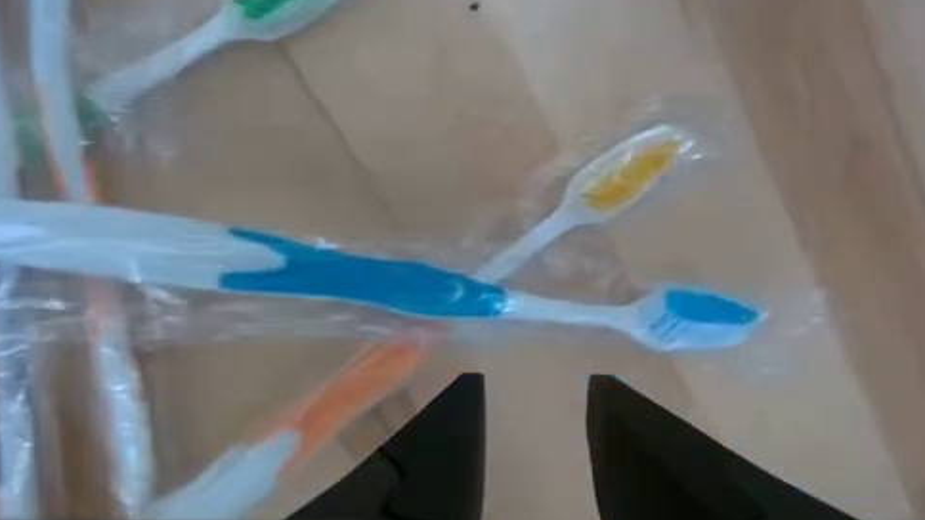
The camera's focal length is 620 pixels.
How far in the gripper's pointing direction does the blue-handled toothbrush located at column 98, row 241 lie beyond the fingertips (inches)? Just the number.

1.2

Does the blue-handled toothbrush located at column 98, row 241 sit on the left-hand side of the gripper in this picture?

yep

